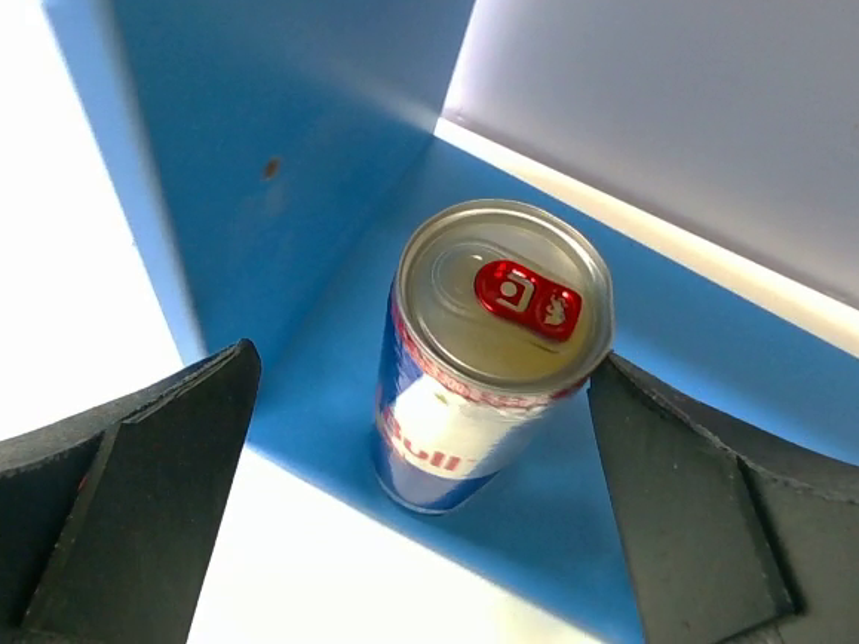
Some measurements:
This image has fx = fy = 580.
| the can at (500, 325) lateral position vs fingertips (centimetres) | 1.8 right |
